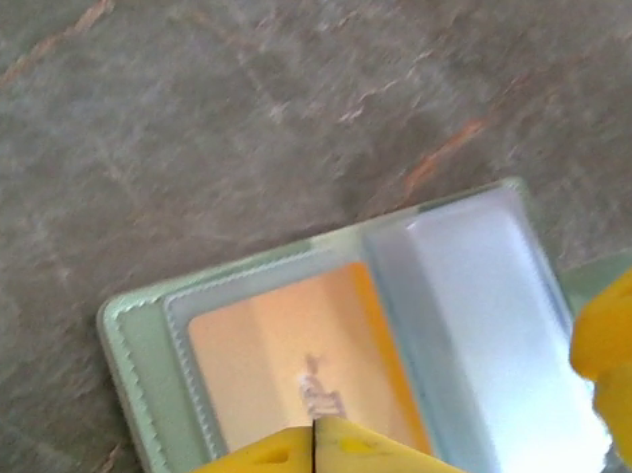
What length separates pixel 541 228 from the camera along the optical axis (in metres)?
0.208

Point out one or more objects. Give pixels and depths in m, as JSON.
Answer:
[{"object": "card holder", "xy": [136, 346], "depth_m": 0.116}]

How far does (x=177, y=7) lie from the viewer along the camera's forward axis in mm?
146

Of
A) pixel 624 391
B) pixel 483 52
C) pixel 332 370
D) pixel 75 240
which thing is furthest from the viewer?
pixel 483 52

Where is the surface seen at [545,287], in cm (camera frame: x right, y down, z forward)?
(8.1, 1.8, 18.5)

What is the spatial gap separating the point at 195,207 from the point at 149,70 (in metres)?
0.038

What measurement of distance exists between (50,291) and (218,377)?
1.61 inches

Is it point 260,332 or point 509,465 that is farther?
point 509,465

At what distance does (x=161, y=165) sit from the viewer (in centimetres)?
13.2

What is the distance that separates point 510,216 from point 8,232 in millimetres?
155

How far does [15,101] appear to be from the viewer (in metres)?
0.117

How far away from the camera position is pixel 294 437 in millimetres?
83

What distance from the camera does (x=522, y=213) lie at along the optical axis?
19.5cm

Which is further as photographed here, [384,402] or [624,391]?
[384,402]

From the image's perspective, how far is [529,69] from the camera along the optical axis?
0.234m

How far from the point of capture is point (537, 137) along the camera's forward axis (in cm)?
22.3

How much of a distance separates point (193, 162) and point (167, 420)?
0.207 ft

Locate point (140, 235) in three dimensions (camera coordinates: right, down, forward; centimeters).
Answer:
(-4.1, 0.0, 12.4)
